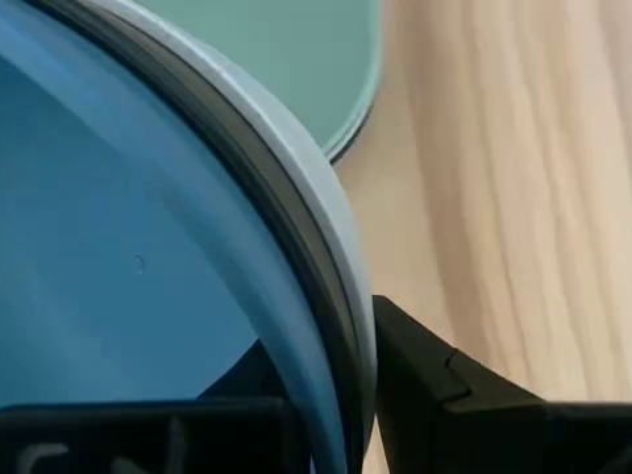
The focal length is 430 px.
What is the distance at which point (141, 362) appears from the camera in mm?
127

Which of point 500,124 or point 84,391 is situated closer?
point 84,391

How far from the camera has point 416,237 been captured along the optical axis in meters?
0.333

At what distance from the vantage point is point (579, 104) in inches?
12.81

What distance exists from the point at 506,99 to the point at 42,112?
1.059 ft

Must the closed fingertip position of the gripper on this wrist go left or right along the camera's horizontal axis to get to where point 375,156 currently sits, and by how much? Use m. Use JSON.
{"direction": "right", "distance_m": 0.039}

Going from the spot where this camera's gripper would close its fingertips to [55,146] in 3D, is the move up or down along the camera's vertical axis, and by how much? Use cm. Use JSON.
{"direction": "up", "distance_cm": 4.1}

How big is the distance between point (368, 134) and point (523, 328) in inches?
7.51

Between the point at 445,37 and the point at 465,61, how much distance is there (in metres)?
0.024

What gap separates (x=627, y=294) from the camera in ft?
1.055

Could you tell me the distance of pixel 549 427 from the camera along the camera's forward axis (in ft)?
0.131

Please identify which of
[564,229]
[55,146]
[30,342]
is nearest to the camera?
[55,146]

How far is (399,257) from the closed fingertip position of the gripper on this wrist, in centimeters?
23.2

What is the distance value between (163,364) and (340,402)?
0.072m

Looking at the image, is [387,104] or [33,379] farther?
[387,104]

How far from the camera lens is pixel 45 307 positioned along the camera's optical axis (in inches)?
5.03

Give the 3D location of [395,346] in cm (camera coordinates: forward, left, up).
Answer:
(8.0, -1.5, -2.1)

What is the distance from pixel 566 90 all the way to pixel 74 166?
34.8 cm

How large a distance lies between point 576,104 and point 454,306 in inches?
7.03

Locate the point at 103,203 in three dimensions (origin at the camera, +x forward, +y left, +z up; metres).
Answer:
(0.109, 0.055, 0.009)

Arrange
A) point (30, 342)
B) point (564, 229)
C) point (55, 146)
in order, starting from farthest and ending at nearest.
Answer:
point (564, 229)
point (30, 342)
point (55, 146)

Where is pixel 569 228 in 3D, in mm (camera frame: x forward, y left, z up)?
(326, -192, 6)

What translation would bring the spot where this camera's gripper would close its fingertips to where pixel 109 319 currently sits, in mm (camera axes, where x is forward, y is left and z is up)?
(16, 70, -5)

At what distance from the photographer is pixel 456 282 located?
12.97 inches

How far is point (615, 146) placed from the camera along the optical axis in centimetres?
32.3

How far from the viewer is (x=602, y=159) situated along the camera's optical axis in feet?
1.062

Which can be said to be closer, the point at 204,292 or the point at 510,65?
the point at 204,292
